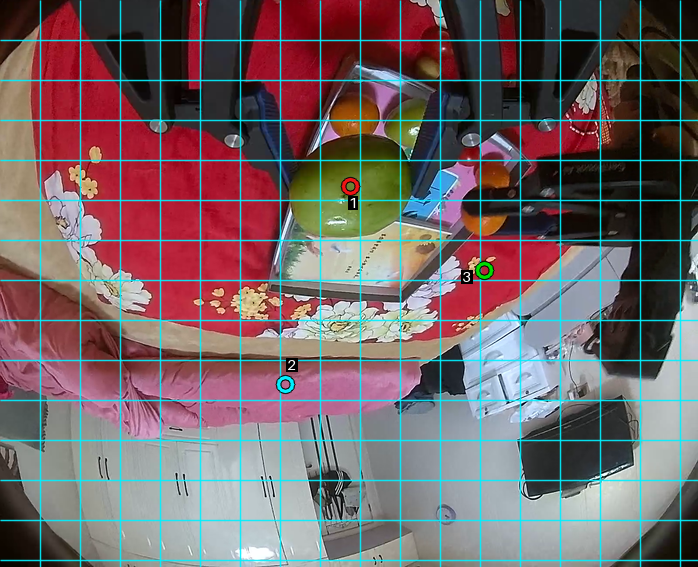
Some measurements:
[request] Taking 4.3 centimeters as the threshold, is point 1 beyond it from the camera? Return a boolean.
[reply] true
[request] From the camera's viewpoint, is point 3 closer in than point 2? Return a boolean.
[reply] true
